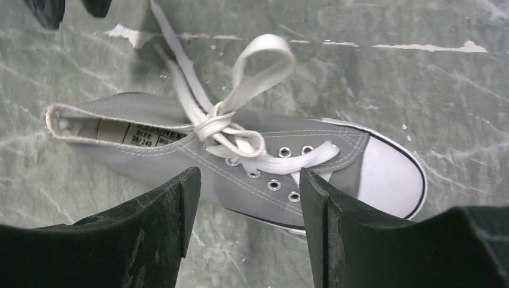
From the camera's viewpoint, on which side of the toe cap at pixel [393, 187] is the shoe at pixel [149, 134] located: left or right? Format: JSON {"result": "left"}
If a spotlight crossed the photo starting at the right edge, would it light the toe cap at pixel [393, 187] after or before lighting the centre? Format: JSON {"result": "before"}
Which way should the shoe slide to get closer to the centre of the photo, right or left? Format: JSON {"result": "right"}
